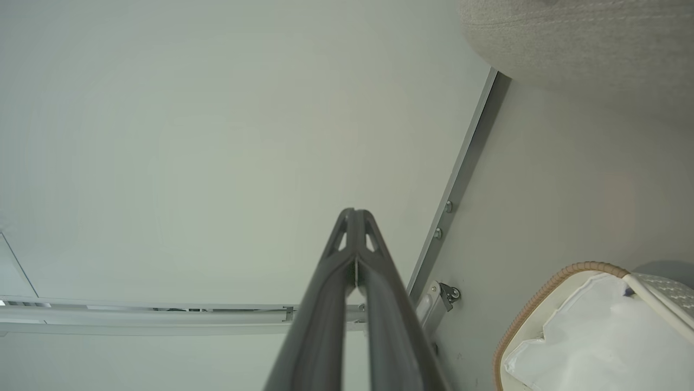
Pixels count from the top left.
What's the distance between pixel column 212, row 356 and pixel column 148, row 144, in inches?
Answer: 21.5 inches
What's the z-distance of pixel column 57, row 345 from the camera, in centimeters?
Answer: 63.2 centimeters
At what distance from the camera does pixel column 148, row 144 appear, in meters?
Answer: 0.571 meters
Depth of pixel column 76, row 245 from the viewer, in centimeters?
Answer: 66.4 centimeters
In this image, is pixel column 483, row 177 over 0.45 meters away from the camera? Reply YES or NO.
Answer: YES
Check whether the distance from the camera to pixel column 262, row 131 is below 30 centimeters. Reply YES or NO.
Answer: NO
